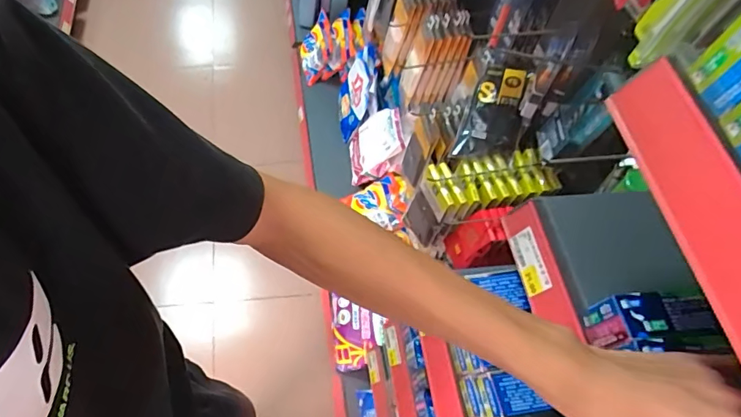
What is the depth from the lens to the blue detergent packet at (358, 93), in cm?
149.8
